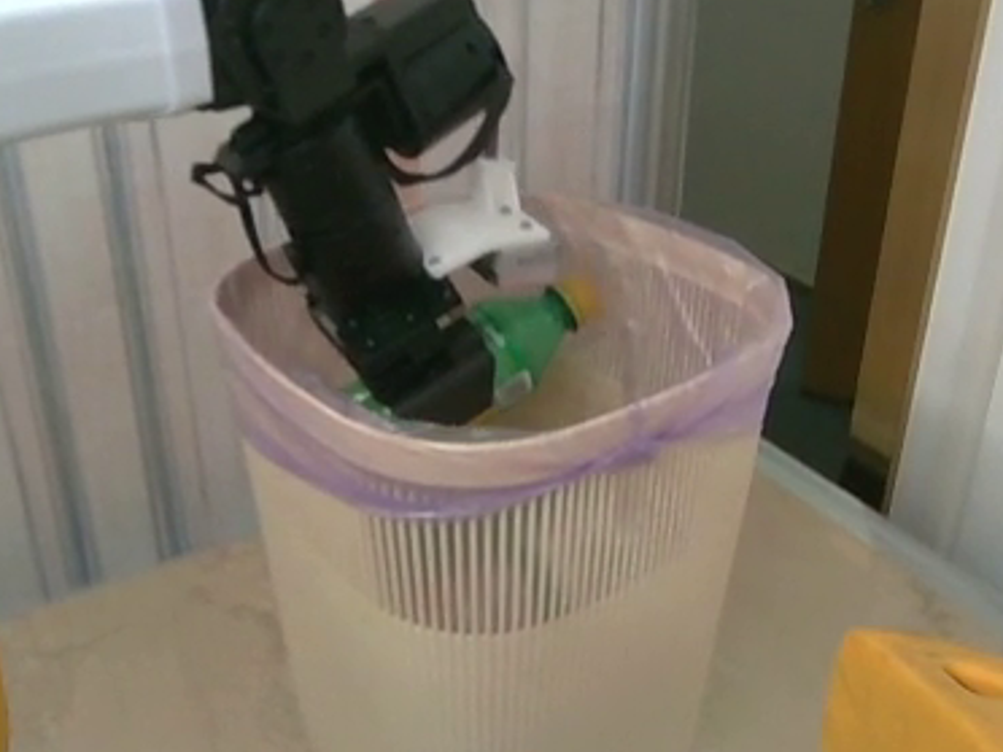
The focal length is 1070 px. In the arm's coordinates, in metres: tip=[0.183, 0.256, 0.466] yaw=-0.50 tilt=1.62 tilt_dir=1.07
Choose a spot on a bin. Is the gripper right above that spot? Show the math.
Bin: at (500, 597)
Where the gripper would land: below the image
Error right in the image ≈ 0.030 m
Error up in the image ≈ 0.290 m
Image right, in the arm's axes = (cos(yaw), sin(yaw)) = (cos(-0.50), sin(-0.50)) = (0.878, -0.479)
Image up, in the arm's axes = (-sin(yaw), cos(yaw)) = (0.479, 0.878)
Move = error right · image right + error up · image up = 0.030 · (0.878, -0.479) + 0.290 · (0.479, 0.878) = (0.165, 0.240) m
New position = tip + move = (0.183, 0.256) + (0.165, 0.240) = (0.348, 0.496) m
Length of the move = √(0.165² + 0.240²) = 0.291 m
Lined up (within 0.02 m)? 0.291 ≥ 0.02, so no
